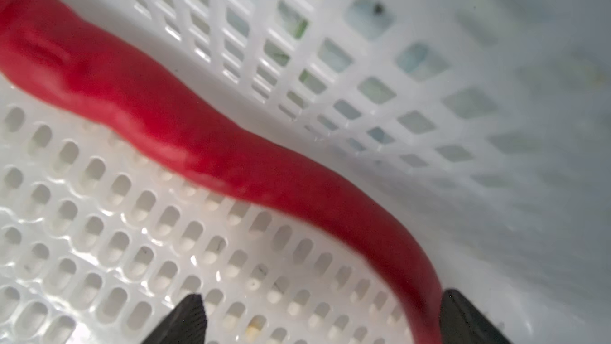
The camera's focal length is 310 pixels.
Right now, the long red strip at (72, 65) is 4 inches from the gripper tips.
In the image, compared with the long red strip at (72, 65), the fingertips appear lower.
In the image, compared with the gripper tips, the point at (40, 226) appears higher.
